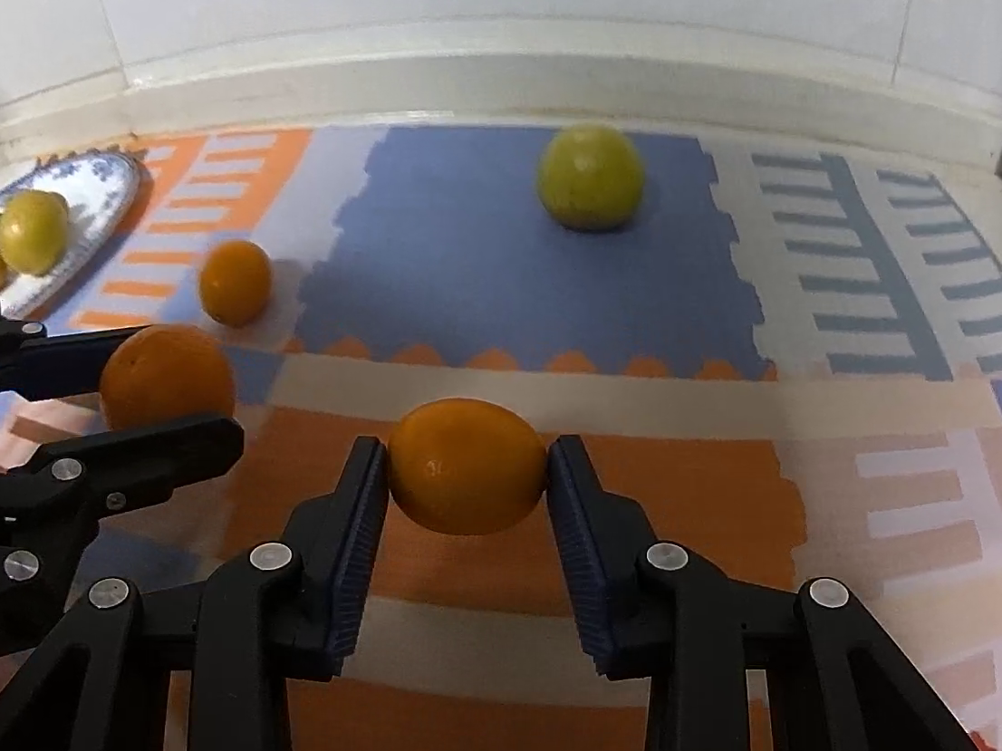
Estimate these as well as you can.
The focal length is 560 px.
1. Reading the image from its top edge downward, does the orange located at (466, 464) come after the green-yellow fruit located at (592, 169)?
Yes
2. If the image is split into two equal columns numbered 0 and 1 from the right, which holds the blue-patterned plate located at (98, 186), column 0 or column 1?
Column 1
